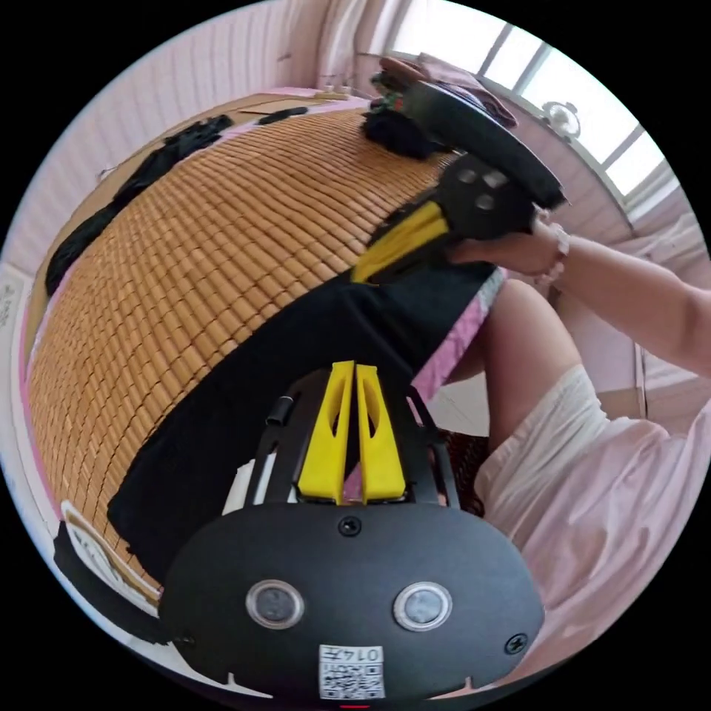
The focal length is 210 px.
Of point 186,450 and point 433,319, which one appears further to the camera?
point 433,319

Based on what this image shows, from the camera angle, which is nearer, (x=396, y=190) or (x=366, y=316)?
(x=366, y=316)

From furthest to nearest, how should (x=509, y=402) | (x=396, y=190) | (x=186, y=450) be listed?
(x=396, y=190), (x=509, y=402), (x=186, y=450)

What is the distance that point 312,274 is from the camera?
1.020 feet

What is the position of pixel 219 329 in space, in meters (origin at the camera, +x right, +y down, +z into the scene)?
(-0.205, -0.049, 0.266)

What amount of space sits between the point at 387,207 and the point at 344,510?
493 millimetres

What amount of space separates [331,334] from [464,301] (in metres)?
0.255

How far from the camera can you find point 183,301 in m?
0.266

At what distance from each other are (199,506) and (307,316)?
0.307 meters

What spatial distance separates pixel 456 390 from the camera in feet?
3.149

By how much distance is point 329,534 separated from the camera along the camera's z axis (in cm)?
4.4

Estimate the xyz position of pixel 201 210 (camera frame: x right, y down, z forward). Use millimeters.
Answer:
(-348, -338, 307)

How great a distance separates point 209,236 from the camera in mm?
300

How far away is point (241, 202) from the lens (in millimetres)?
325

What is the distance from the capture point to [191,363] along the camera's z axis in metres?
0.248

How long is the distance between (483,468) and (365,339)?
0.981 ft

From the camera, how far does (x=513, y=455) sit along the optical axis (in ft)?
0.824

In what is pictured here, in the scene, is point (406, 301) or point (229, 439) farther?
point (406, 301)

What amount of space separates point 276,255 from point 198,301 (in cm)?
15.0

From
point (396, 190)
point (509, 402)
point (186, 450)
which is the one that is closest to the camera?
point (186, 450)

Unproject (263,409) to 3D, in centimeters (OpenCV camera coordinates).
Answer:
(-11.9, 5.9, 24.1)

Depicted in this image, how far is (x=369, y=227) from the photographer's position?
0.349 m

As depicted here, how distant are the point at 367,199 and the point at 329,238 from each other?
0.494ft
